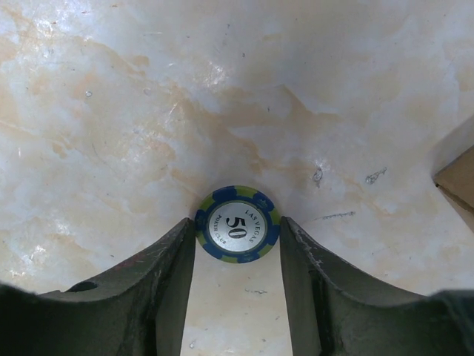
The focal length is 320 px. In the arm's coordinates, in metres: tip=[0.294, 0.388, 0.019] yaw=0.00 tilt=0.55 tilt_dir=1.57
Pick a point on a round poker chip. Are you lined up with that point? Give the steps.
Round poker chip: at (238, 218)
Spot straight below the gripper: (237, 224)
Gap right in the picture ≈ 0.000 m
Gap up in the picture ≈ 0.004 m
Picture right, in the arm's axes = (cos(yaw), sin(yaw)) = (cos(0.00), sin(0.00)) = (1.000, 0.000)
Picture up, in the arm's axes = (-sin(yaw), cos(yaw)) = (0.000, 1.000)
Move = gap right × picture right + gap up × picture up = 0.000 × (1.000, 0.000) + 0.004 × (0.000, 1.000) = (0.000, 0.004) m
Target = tip + move = (0.294, 0.388) + (0.000, 0.004) = (0.294, 0.392) m
Length of the move = √(0.000² + 0.004²) = 0.004 m
Lined up (within 0.02 m)? 0.004 < 0.02, so yes
